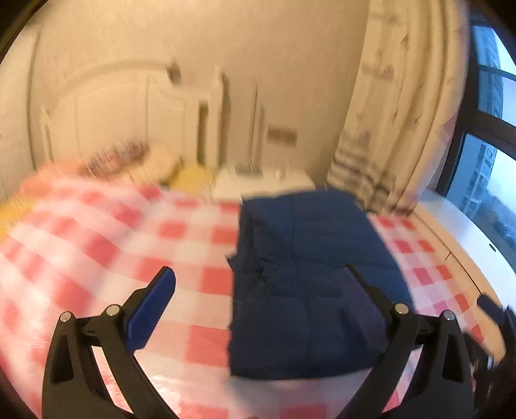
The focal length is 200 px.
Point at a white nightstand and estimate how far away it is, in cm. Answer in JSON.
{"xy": [264, 180], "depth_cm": 103.1}
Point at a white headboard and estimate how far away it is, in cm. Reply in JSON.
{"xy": [123, 106], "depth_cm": 86.6}
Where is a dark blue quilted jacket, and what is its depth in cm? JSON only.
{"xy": [310, 273], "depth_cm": 21.0}
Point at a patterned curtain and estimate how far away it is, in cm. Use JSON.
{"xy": [396, 122], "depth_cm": 59.4}
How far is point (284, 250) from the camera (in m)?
0.24
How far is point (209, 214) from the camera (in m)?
0.46
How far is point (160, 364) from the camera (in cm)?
17.7
